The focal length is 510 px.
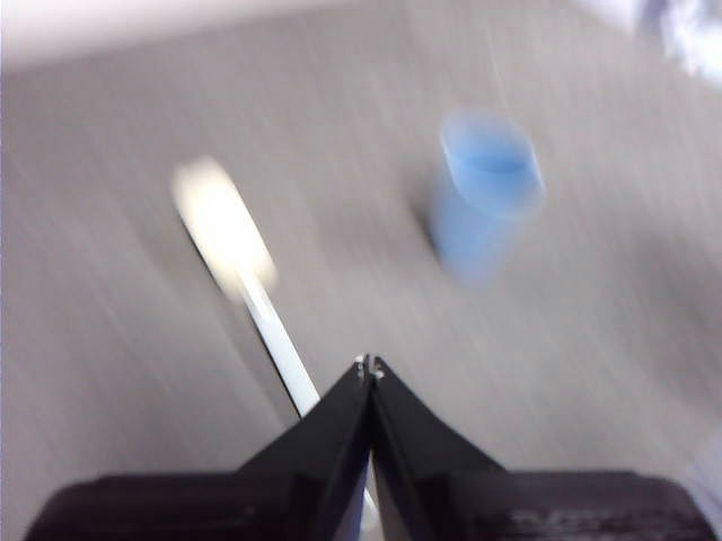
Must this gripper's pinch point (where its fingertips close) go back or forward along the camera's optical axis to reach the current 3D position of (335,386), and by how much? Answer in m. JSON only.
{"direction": "back", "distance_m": 0.021}

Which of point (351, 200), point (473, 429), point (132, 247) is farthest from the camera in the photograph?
point (351, 200)

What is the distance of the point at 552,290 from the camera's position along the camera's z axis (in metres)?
0.52

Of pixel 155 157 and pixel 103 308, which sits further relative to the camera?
pixel 155 157

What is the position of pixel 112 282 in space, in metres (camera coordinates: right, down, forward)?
(-0.230, 0.010, 0.461)

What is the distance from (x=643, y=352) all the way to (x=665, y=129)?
0.43m

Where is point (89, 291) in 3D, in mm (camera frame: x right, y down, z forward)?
(-245, 17, 451)

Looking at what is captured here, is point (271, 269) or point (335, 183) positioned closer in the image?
point (271, 269)

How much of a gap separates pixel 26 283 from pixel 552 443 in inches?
18.21

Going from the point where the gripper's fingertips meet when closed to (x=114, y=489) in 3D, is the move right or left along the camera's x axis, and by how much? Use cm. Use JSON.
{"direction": "left", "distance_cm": 2.7}

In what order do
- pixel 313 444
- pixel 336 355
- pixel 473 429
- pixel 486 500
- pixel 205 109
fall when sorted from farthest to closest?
1. pixel 205 109
2. pixel 336 355
3. pixel 473 429
4. pixel 313 444
5. pixel 486 500

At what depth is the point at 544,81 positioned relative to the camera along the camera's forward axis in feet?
2.62

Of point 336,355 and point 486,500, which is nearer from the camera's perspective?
point 486,500

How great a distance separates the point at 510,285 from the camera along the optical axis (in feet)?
1.69

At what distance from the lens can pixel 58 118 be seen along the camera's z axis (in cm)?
59.8

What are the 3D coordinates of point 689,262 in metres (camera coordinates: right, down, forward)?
(0.354, -0.010, 0.569)

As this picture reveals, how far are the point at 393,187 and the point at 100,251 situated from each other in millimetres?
313

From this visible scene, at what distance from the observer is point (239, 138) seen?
0.62 m

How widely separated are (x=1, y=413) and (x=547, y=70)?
0.83 m

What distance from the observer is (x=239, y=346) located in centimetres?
43.2

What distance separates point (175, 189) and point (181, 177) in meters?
0.02

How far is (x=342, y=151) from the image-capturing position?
0.63 m

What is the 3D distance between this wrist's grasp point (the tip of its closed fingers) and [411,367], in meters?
0.31

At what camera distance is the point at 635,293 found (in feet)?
1.73

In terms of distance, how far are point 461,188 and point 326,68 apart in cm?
40.8

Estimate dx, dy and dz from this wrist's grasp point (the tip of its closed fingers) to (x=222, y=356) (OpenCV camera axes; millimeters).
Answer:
(-121, 44, 291)

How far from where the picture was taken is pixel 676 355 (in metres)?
0.48
